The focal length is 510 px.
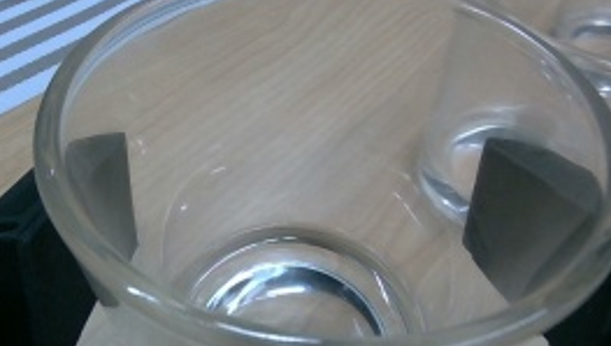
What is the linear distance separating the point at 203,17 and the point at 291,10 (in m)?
0.022

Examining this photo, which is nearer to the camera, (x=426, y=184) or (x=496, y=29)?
(x=496, y=29)

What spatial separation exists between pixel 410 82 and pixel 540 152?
0.040 m

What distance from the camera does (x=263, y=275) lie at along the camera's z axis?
0.522ft

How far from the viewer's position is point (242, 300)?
0.152 metres

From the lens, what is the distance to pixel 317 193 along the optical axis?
0.155 metres

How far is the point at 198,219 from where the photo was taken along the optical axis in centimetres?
14.7

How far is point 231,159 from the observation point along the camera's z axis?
0.462 ft

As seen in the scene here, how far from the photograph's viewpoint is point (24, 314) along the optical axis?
0.218ft

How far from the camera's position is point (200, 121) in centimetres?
12.5

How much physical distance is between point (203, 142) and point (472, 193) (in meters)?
0.066

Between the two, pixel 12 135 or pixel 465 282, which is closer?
pixel 465 282

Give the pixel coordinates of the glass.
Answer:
[319,91]

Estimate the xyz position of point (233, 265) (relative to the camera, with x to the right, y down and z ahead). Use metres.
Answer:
(-0.023, 0.029, 0.160)

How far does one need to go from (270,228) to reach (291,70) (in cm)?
5.6

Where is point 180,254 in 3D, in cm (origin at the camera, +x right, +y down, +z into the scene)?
(-3.7, 2.4, 14.6)

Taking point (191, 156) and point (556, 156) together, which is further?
point (191, 156)

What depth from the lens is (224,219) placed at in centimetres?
15.4
